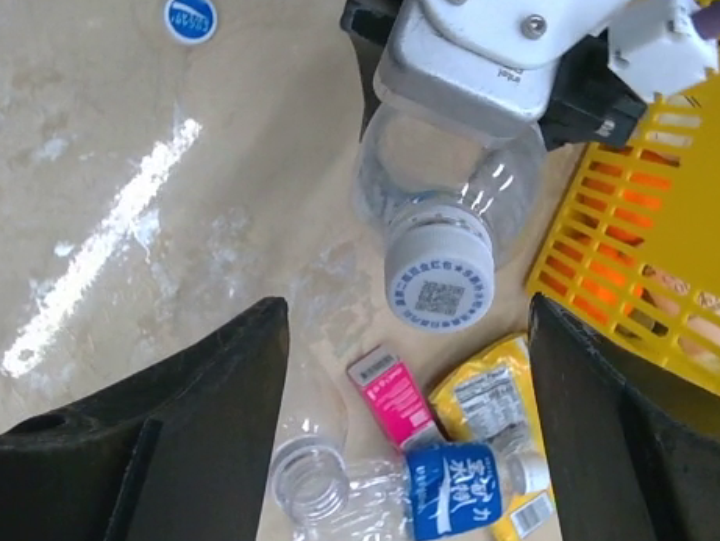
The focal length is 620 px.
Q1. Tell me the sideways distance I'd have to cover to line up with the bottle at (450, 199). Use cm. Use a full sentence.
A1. The off-center distance of the bottle at (450, 199) from the gripper centerline is 1.2 cm right.

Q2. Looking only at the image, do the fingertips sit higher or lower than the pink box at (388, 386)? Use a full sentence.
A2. In the image, the fingertips appear higher than the pink box at (388, 386).

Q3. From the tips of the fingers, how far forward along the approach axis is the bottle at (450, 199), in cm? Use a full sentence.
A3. Along the gripper's pointing direction, the bottle at (450, 199) lies ahead of the fingertips by 3.9 cm.

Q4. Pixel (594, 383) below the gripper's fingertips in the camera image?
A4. Yes.

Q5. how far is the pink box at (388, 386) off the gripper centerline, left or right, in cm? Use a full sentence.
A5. The left/right gap between the gripper fingers and the pink box at (388, 386) measures 1.7 cm left.

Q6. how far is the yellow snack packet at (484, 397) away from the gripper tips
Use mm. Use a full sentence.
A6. The yellow snack packet at (484, 397) lies roughly 383 mm from the fingertips.

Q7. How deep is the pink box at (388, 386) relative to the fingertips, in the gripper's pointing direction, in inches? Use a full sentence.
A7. The gripper's remaining advance to be level with the pink box at (388, 386) is 4.9 in.

